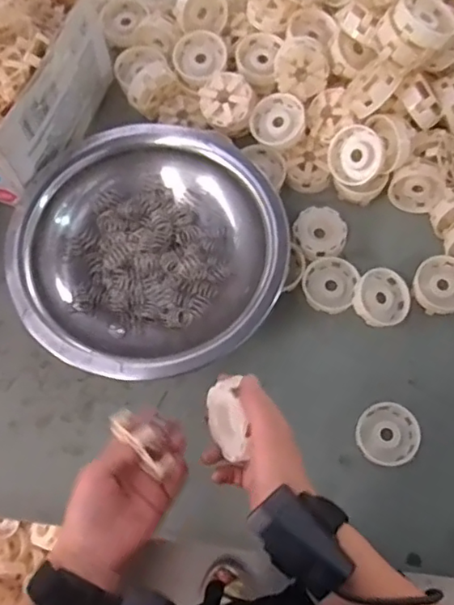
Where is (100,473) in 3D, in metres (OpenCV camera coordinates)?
(-0.096, 0.132, 0.439)

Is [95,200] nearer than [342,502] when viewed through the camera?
No

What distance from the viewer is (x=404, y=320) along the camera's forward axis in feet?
2.209

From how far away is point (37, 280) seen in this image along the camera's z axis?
66.6 centimetres

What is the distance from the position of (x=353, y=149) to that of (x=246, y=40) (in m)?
0.211

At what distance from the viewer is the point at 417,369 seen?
2.184 ft

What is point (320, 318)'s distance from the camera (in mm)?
683

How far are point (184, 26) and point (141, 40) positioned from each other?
0.064m

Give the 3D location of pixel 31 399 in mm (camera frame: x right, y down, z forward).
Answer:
(-222, 112, 663)

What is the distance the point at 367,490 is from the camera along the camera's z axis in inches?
24.67

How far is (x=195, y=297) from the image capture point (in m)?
0.679

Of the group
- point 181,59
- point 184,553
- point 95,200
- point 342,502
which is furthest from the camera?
point 184,553

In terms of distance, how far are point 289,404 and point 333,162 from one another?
0.305 m

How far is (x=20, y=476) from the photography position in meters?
0.634

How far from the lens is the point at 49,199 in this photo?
69.4 cm

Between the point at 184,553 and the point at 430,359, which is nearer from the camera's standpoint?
the point at 430,359

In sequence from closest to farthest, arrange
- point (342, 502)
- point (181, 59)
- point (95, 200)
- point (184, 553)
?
point (342, 502)
point (95, 200)
point (181, 59)
point (184, 553)

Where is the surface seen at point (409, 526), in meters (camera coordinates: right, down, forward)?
(0.198, 0.245, 0.601)

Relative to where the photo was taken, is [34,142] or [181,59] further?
[181,59]

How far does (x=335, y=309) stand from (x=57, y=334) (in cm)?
31.5

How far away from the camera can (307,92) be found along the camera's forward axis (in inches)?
28.34

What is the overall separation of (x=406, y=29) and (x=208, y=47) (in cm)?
26.9

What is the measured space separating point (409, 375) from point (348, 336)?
0.086m
